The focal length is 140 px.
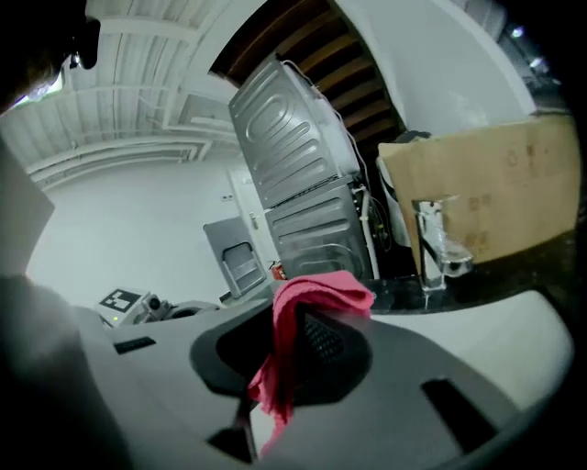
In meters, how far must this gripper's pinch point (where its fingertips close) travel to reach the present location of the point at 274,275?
1.129

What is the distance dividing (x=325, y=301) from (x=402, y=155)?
38.9 centimetres

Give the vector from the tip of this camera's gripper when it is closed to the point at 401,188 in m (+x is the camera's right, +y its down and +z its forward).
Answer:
(0.377, -0.199, 0.255)

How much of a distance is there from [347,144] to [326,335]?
2.218ft

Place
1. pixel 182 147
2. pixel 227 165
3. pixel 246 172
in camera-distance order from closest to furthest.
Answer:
pixel 182 147, pixel 227 165, pixel 246 172

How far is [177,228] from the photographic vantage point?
1.574 m

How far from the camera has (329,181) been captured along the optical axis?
547 mm

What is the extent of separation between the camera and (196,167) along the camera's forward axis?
6.280 ft

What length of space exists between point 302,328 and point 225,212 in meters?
2.340

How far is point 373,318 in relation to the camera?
0.686 feet

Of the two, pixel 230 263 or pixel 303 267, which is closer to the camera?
pixel 303 267

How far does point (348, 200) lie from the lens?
51.9 cm

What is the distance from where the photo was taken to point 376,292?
25.7cm

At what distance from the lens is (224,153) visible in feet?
7.623

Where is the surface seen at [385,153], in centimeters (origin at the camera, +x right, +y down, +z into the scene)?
(44.9, -36.3, 49.9)

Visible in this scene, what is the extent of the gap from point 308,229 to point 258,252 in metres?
1.889

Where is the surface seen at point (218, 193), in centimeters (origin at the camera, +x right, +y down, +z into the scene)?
(-113.2, -67.8, 213.7)

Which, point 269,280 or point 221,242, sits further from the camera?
point 269,280

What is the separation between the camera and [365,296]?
93 millimetres

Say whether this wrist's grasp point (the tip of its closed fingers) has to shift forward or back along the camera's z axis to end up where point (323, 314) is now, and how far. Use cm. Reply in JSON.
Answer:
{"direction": "back", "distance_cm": 2.5}

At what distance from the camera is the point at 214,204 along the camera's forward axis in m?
2.044

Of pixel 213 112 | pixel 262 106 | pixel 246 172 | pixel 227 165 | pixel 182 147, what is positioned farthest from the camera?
pixel 246 172

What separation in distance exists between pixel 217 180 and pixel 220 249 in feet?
4.016

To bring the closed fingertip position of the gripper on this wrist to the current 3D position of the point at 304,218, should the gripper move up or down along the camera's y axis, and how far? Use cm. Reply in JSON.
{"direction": "up", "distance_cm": 12.6}

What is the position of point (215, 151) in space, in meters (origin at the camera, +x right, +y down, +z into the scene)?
(-1.284, -1.509, 2.151)

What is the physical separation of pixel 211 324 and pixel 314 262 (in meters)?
0.678
